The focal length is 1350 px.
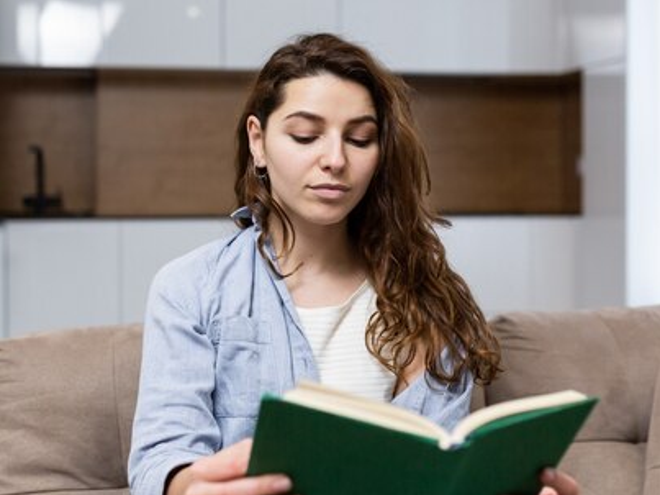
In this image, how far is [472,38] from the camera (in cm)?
571

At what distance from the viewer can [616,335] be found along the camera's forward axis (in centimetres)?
237

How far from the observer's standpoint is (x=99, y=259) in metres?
5.37

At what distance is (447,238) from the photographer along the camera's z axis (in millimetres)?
5614

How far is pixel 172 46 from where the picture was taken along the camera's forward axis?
5.52 metres

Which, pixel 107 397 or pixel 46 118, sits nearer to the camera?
pixel 107 397

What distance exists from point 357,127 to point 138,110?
410 centimetres

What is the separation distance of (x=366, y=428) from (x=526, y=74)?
468 centimetres

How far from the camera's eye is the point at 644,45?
15.5 feet

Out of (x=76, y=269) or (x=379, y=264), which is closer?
(x=379, y=264)

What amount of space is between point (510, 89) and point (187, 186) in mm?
1531

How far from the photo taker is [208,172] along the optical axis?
6.00 metres

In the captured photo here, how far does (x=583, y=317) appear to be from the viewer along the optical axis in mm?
2405

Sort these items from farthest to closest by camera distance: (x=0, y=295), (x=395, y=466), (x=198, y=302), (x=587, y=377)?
(x=0, y=295), (x=587, y=377), (x=198, y=302), (x=395, y=466)

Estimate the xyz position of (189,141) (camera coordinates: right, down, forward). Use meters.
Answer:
(-0.62, -0.47, 5.97)

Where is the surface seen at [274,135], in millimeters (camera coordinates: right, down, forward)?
(-79, -159, 1911)

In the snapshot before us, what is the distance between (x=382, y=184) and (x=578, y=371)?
21.8 inches

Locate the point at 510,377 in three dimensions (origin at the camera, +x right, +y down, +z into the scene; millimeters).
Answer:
(308, 223, 2302)

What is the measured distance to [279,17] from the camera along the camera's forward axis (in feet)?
18.2

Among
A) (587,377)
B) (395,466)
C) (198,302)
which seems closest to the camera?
(395,466)

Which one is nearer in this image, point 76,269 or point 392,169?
point 392,169

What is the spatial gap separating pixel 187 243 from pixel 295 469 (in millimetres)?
4098

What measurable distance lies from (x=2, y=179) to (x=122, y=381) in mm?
3934
